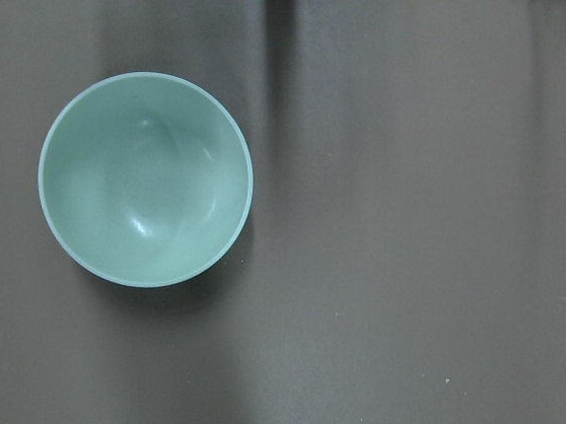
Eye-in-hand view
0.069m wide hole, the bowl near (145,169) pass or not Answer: No.
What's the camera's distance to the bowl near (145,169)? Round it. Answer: 0.35m.
